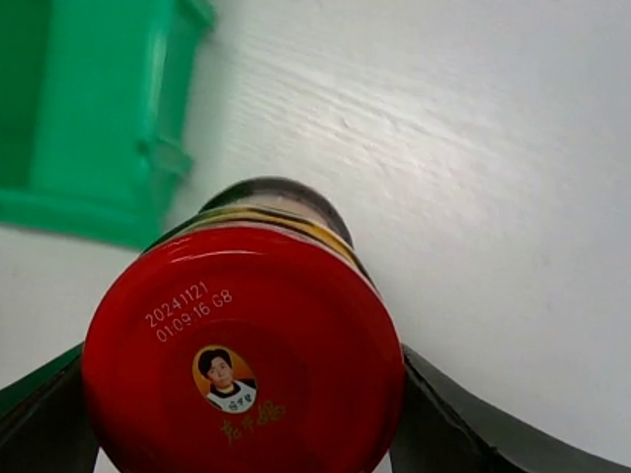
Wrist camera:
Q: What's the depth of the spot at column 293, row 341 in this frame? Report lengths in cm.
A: 11.0 centimeters
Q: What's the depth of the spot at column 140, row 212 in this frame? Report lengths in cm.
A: 32.5 centimeters
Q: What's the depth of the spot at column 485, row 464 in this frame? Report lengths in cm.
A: 7.9 centimeters
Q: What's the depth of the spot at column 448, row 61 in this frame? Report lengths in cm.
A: 36.5 centimeters
